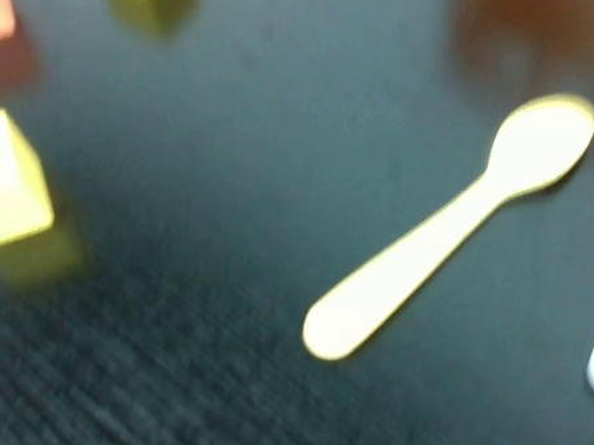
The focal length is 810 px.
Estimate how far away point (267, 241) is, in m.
0.339
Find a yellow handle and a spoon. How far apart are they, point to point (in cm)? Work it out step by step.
Yellow handle: at (354, 308), depth ~ 32.0 cm
Spoon: at (545, 137), depth ~ 35.0 cm
Difference in the image plane ~ 11.0 cm
Depth difference = 35.0 - 32.0 = 3.0 cm
Straight-line distance = sqrt(difference in the image plane**2 + depth difference**2) = sqrt(11.0**2 + 3.0**2) = 11.4 cm
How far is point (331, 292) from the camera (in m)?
0.325
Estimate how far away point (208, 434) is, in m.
0.302
